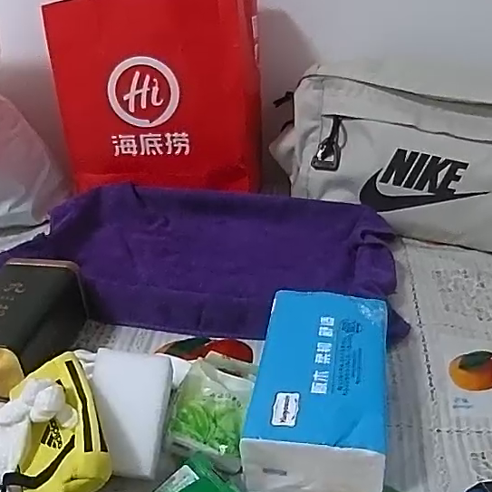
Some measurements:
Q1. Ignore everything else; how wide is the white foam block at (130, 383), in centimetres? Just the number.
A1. 4.4

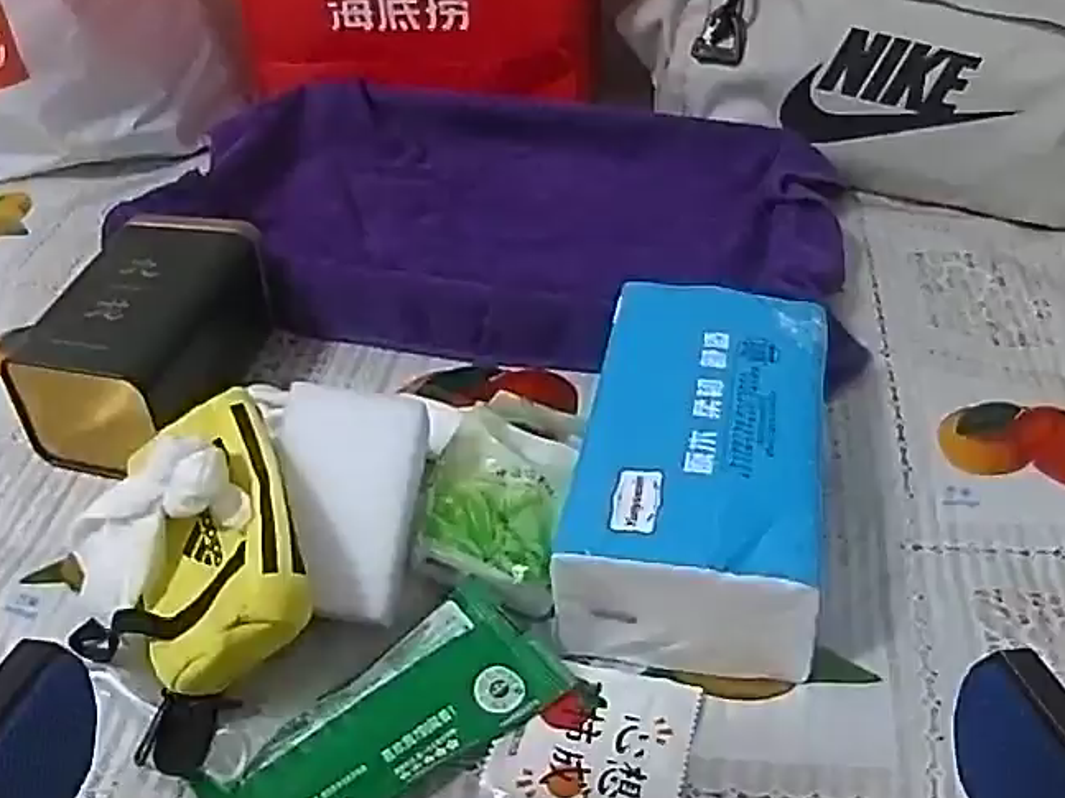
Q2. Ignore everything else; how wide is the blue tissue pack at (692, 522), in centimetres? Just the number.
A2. 8.4

